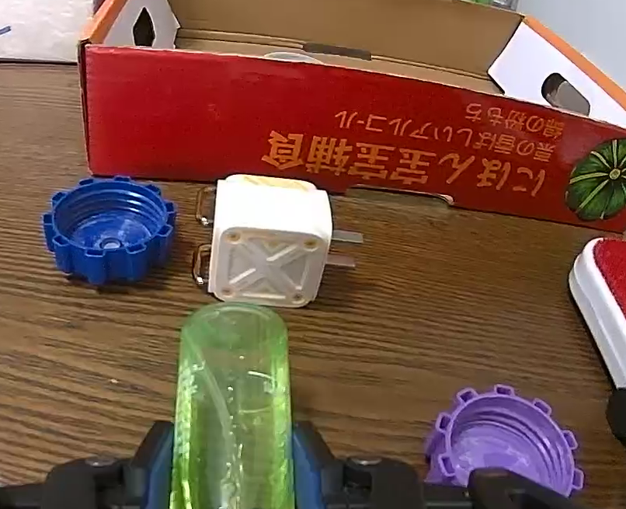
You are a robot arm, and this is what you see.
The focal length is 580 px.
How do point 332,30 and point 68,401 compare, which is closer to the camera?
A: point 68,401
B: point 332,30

A: point 68,401

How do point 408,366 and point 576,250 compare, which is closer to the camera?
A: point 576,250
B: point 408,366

B: point 408,366

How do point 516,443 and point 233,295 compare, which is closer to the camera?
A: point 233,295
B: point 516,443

B: point 516,443

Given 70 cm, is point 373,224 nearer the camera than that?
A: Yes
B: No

A: Yes

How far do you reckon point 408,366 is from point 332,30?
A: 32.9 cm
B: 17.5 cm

A: 32.9 cm

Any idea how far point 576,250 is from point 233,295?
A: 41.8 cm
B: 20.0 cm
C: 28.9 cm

B: 20.0 cm

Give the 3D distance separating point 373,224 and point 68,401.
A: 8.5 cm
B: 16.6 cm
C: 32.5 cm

B: 16.6 cm

